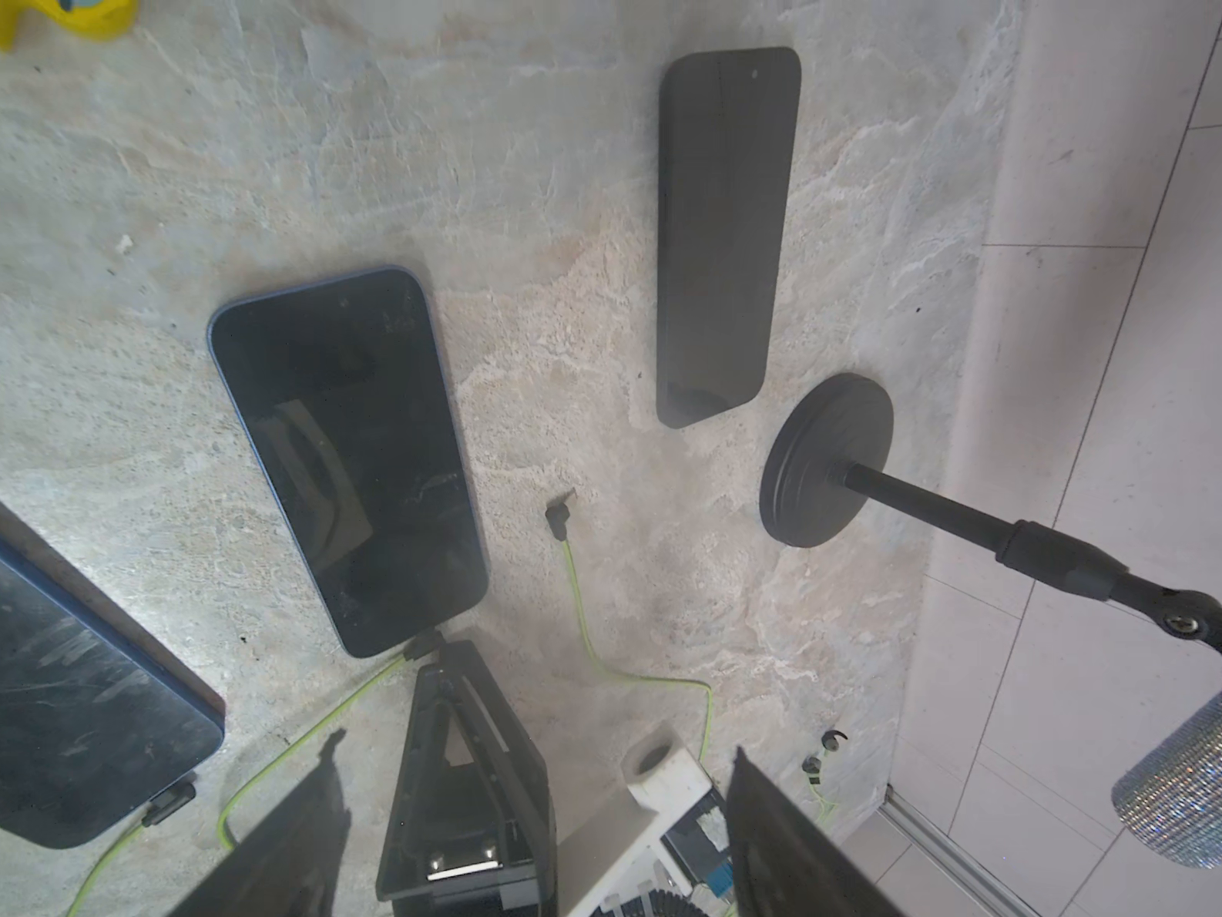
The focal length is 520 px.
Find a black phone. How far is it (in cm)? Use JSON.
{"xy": [326, 351], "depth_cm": 17.6}
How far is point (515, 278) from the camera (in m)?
0.20
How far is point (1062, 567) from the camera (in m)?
0.24
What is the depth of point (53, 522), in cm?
16.2
